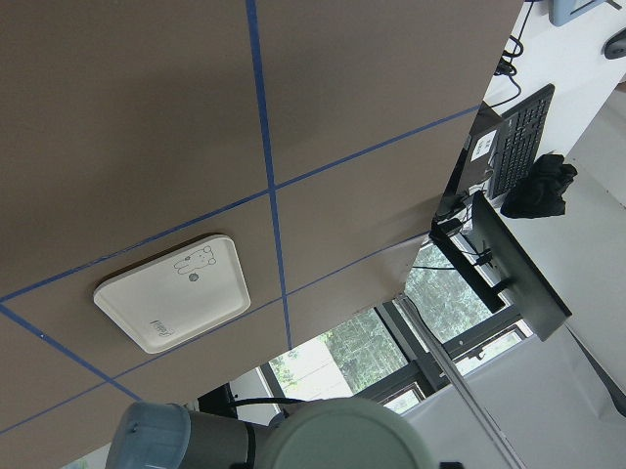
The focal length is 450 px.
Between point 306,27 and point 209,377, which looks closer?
point 306,27

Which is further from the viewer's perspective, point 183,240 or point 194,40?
point 183,240

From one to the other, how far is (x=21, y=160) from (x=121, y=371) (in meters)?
0.603

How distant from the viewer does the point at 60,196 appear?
506 mm

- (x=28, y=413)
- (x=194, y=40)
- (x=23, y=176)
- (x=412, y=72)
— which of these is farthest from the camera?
(x=28, y=413)

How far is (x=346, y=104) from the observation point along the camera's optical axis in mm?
613

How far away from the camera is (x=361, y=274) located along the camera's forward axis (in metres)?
1.151

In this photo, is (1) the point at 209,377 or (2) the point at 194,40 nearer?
(2) the point at 194,40

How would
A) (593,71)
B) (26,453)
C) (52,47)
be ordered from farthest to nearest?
1. (593,71)
2. (26,453)
3. (52,47)

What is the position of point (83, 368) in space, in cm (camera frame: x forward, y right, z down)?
(83.7, -42.4, 24.5)

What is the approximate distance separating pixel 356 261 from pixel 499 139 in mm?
480

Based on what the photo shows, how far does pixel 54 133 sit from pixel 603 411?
189.9 cm

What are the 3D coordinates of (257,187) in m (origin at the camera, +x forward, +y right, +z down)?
(0.662, -0.081, -0.072)

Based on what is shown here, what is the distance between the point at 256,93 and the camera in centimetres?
52.4

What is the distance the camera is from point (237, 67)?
48.3cm

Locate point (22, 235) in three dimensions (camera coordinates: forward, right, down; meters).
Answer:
(0.523, -0.336, 0.000)

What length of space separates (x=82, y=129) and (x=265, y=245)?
0.402 m

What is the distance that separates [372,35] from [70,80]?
0.331 metres

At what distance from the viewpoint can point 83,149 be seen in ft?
1.546

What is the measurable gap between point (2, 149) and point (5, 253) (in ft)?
0.524

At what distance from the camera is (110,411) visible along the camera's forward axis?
3.501 feet

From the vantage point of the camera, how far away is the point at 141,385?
3.383 feet

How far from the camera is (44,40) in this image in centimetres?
37.2
